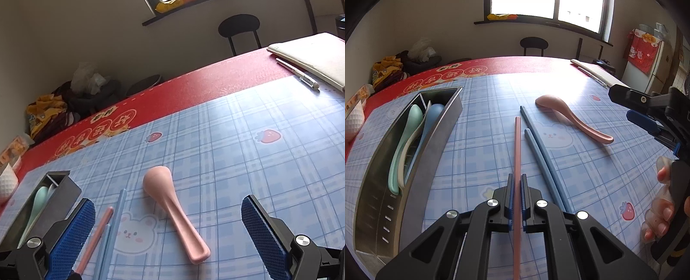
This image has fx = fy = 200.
Prompt: How far back from the lens is the pink chopstick at pixel <99, 234> (metres)? No need to be exact. Just the number.
Response: 0.20

Prompt: which one is more distant the pink spoon at pixel <176, 214> or the holder at pixel <57, 201>
Response: holder

Prompt: The spot at <99, 24> — depth (metres)? No need to be exact. Just the number.
Response: 1.05

Prompt: quick q: the spot at <121, 43> farther from cam than the spot at <230, 81>?
Response: yes

Prompt: How far is the spot at <88, 60> from where the picture was taken (metres)? No need to be exact. Just the number.
Response: 1.18

Prompt: Can you measure the holder at pixel <57, 201> to the spot at <88, 60> (metres)? No need to be exact. Just the number.
Response: 1.19

Prompt: Length of the straight line joining the pink chopstick at pixel <99, 234> and the pink spoon at pixel <176, 214> (metres)? No need to be exact. Just the number.
Response: 0.10

